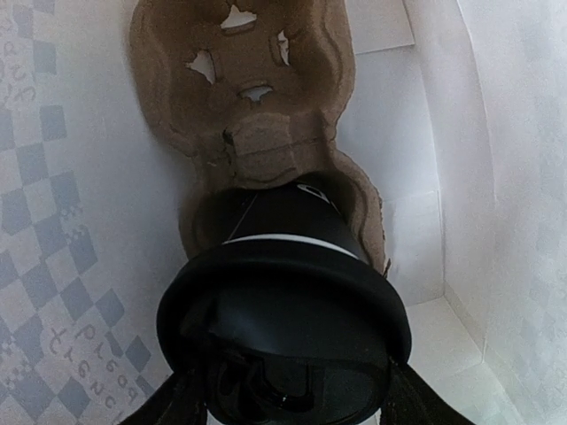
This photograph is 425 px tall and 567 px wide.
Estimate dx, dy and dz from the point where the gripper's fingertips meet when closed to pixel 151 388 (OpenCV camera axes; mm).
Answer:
(-67, 30, 24)

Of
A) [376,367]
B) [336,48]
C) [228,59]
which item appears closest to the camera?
[376,367]

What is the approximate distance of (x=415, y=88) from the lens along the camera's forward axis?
0.541ft

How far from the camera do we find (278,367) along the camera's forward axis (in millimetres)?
73

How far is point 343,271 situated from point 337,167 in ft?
0.269

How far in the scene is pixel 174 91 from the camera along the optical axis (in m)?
0.144

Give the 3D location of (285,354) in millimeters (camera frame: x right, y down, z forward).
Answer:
(-1, 34, 66)

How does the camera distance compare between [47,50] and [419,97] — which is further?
[419,97]

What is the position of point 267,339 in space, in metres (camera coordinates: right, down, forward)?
(-0.005, 0.031, 0.068)

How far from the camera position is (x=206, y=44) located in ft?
0.520

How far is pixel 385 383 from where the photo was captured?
0.073 m

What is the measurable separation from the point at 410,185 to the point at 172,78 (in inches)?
6.21

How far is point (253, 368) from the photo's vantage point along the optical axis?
73mm

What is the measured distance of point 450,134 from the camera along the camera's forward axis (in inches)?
6.50

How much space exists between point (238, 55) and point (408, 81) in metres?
0.105

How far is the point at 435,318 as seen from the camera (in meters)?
0.210

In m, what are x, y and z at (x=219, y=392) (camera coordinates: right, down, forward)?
(-0.020, 0.053, 0.075)

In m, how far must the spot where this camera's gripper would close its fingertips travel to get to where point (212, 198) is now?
0.105

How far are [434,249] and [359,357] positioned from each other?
0.515 ft

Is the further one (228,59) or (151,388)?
(228,59)

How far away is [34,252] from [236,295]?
0.070 meters

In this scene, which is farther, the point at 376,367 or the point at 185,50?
the point at 185,50

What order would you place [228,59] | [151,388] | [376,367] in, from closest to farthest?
[376,367] < [151,388] < [228,59]

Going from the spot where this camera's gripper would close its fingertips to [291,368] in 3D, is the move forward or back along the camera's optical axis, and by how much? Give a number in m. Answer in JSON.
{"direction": "back", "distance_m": 0.019}

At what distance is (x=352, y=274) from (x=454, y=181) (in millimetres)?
140

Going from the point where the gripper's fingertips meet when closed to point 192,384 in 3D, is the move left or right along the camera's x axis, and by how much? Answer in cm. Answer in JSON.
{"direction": "left", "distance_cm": 2.9}

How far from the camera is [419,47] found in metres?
0.155
